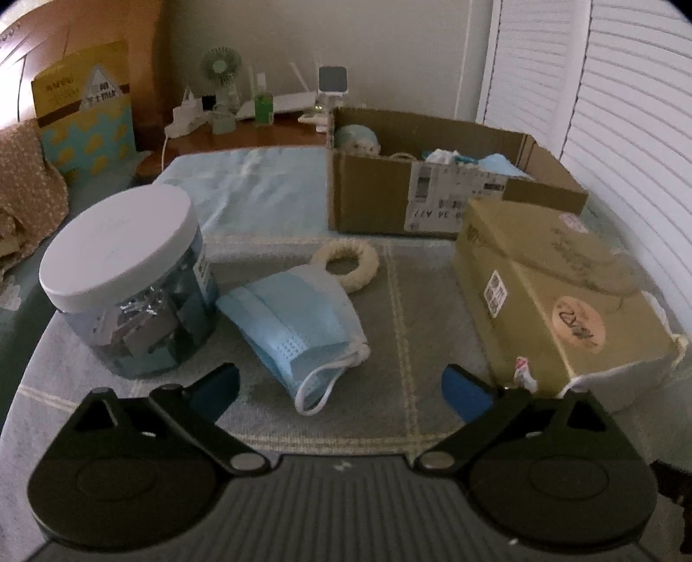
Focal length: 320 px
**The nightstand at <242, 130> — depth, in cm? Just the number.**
63.5

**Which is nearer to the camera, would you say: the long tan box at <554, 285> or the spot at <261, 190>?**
long tan box at <554, 285>

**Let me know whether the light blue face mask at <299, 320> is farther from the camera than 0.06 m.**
Yep

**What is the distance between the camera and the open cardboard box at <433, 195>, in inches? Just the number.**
8.6

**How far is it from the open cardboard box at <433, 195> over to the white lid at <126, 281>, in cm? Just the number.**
19.9

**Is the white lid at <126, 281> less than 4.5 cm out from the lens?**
Nope

